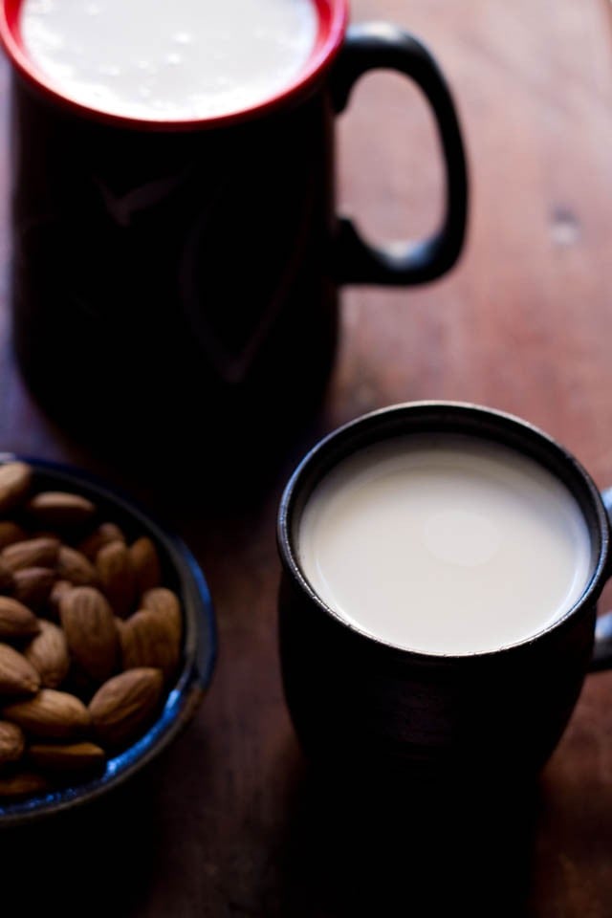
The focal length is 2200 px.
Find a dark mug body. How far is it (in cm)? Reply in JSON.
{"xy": [172, 262], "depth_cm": 53.7}
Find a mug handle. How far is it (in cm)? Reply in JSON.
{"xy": [438, 94], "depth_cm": 56.5}
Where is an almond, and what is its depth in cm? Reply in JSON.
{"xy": [90, 631], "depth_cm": 50.2}
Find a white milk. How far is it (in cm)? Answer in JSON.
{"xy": [445, 544], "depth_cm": 47.4}
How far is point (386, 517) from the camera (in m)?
0.481
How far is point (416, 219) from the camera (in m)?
0.655
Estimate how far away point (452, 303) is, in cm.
63.2
